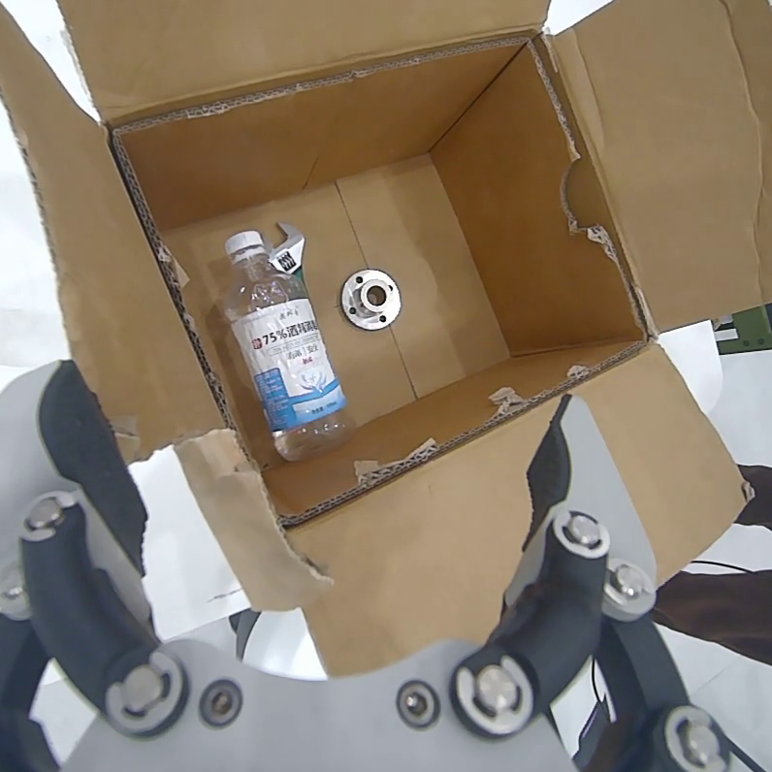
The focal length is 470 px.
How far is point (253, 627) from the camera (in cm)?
71.8
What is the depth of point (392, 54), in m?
0.276
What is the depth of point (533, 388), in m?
0.313
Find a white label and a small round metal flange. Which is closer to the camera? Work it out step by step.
White label: pixel (283, 345), depth ~ 34.7 cm
Small round metal flange: pixel (369, 296), depth ~ 42.8 cm
Compare the depths: 34.7 < 42.8
Closer: white label
